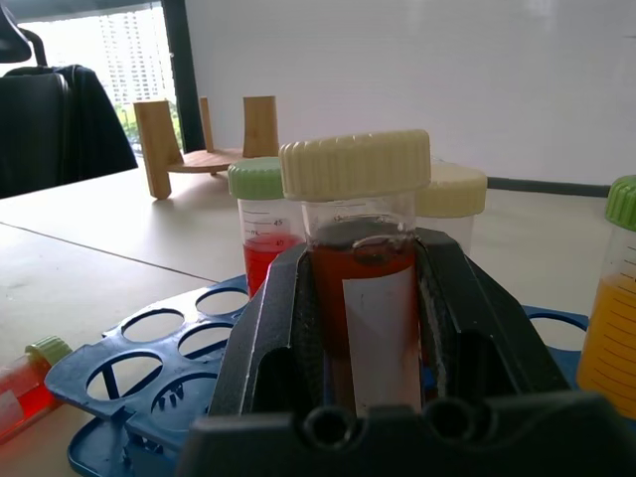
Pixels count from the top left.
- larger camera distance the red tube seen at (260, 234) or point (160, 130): Point (160, 130).
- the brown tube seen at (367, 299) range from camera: 8.2 centimeters.
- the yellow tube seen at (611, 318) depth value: 12.7 centimeters.
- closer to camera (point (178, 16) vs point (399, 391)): Point (399, 391).
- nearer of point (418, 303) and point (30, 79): Point (418, 303).
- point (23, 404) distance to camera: 18.2 centimeters.
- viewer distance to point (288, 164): 8.0 centimeters.
